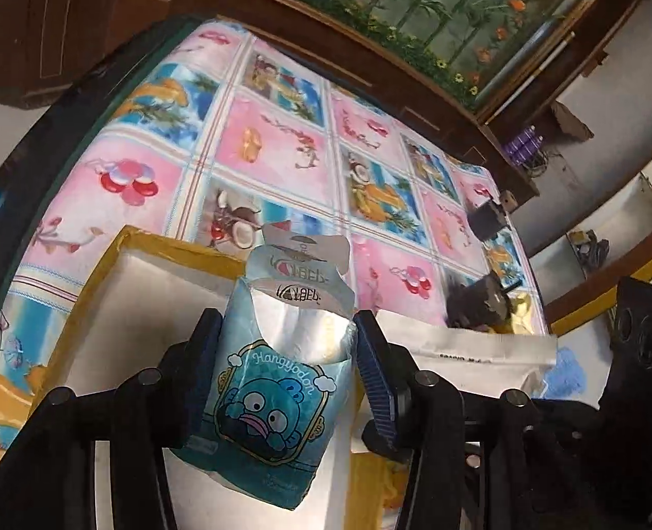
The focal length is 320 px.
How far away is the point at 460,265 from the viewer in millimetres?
430

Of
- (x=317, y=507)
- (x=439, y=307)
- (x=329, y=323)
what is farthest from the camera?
(x=439, y=307)

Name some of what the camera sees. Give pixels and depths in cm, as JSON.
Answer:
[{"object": "fruit-pattern cloth", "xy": [271, 147], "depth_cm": 31.5}, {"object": "teal cartoon pouch", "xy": [276, 400], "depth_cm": 9.5}]

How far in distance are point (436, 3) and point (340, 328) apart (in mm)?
1390

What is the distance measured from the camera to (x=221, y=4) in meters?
0.770

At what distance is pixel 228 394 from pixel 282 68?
0.479 metres

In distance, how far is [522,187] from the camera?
1.472 metres

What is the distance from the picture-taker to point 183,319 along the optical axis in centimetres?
18.4

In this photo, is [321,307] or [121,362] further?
[121,362]

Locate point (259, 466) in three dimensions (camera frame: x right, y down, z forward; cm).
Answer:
(-2.0, 6.7, 8.9)

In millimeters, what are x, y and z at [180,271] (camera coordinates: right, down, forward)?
(-98, 6, 200)

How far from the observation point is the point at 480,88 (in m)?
1.203

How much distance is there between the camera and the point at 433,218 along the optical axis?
44.8 cm

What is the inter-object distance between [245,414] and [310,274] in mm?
58

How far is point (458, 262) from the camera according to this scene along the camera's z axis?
0.431 metres

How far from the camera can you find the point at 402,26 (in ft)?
3.217

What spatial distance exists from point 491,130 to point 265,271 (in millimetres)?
1791

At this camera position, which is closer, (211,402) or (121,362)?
(211,402)
